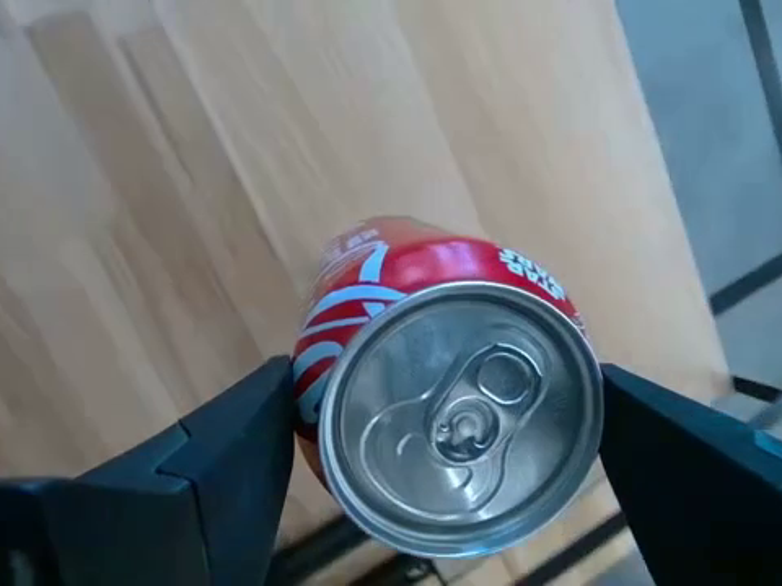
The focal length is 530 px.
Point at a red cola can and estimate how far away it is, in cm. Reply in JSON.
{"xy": [447, 368], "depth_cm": 9.1}
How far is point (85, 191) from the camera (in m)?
0.322
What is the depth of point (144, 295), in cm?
33.9
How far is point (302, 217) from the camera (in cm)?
22.0
